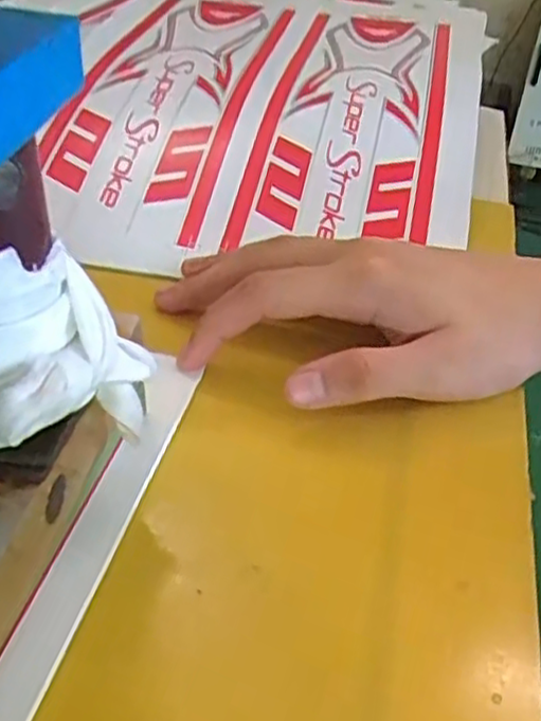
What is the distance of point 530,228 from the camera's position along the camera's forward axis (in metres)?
1.92

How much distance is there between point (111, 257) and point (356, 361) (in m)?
0.14

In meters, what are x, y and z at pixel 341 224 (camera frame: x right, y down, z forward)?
(0.034, -0.066, 0.367)

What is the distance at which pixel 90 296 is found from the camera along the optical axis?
209mm

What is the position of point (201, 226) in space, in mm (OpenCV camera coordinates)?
(-33, -64, 363)

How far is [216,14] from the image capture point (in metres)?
0.53

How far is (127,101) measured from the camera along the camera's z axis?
16.28 inches

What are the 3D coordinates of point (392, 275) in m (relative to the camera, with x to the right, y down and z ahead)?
(0.045, -0.031, 0.279)

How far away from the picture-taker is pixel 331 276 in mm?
283

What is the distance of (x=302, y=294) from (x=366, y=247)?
3.2cm

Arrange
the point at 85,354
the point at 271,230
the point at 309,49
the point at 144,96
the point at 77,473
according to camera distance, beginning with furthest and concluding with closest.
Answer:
the point at 309,49, the point at 144,96, the point at 271,230, the point at 77,473, the point at 85,354

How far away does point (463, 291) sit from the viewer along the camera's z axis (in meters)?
0.28

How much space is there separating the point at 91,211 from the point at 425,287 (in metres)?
0.18

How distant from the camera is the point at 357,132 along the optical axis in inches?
15.72

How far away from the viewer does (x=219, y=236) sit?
360 millimetres

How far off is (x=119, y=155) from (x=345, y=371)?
194 millimetres

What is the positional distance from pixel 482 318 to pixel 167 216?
0.537 ft

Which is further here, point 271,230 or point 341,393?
point 271,230

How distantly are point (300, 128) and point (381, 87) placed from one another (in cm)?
6.5

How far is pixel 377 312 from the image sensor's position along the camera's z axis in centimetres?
27.9

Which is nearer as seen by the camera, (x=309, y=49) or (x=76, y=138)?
(x=76, y=138)

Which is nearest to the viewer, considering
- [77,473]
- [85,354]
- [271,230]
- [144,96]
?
[85,354]
